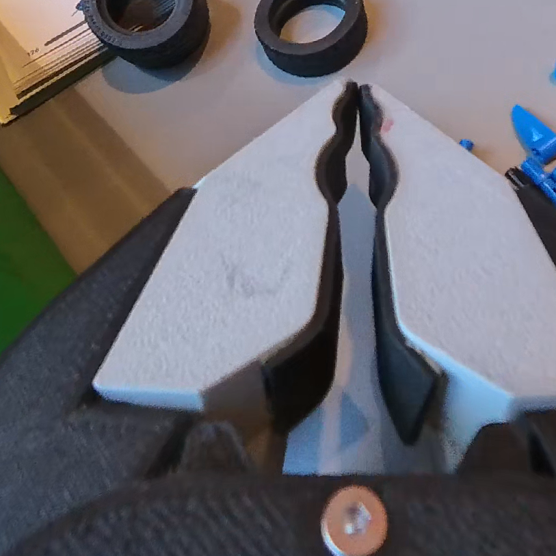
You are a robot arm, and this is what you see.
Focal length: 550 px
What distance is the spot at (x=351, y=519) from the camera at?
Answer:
5.9 cm.
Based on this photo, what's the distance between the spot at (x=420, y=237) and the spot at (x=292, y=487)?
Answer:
4.1 cm.
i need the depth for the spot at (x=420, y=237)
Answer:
8.5 cm.
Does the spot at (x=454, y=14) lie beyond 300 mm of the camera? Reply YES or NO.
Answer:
NO.
